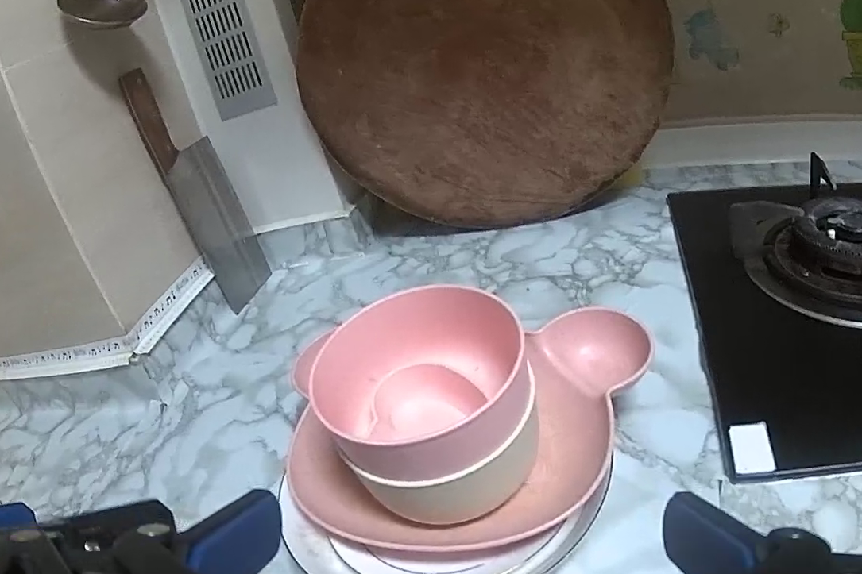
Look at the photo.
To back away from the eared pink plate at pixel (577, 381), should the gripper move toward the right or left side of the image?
Left.
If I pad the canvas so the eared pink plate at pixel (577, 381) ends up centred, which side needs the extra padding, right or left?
Right.
